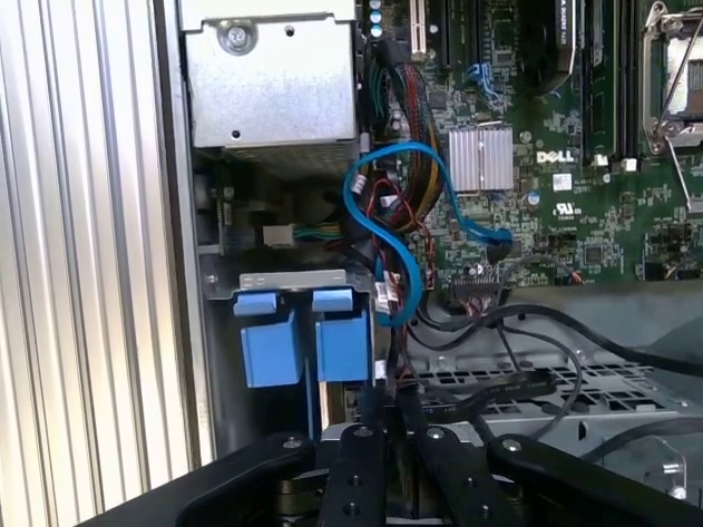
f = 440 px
nearer to lens (point (206,349) / point (126,435)): Point (206,349)
range to point (76,172): 13 inches
nearest to cam (point (501,302)|point (287,76)): Point (287,76)
closer to viewer point (286,47) vs point (467,202): Point (286,47)
line length point (126,435) to point (287,76): 12 inches
d(point (76,172), point (467,202)): 12 inches
